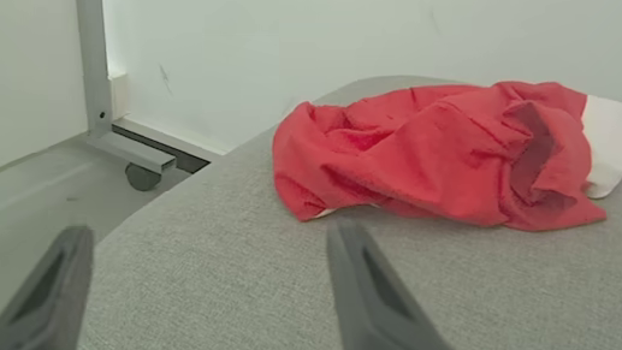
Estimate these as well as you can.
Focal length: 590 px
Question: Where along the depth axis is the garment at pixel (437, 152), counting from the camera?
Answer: 36.6 cm.

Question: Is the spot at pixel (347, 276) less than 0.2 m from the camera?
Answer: Yes.

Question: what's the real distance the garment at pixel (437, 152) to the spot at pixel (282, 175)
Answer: 9.4 cm.

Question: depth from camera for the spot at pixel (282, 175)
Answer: 37.8 cm.

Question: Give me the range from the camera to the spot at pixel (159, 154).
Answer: 105.7 cm.

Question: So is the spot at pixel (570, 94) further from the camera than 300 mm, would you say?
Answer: Yes.

